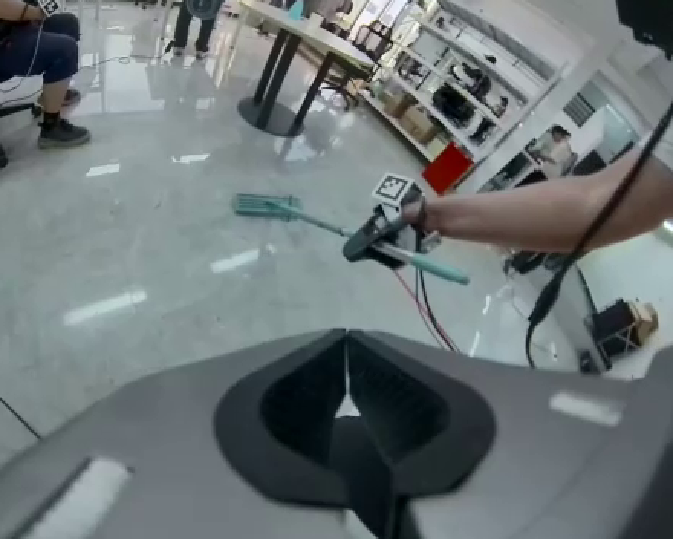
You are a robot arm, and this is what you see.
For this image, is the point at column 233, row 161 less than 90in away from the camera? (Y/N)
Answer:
Y
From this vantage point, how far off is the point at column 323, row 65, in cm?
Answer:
approximately 116.1cm
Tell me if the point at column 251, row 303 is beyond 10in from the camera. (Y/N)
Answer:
Y
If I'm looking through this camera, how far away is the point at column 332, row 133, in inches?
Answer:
approximately 67.1in
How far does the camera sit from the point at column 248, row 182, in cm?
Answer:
approximately 105.8cm
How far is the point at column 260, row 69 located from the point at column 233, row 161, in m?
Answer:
approximately 1.628m
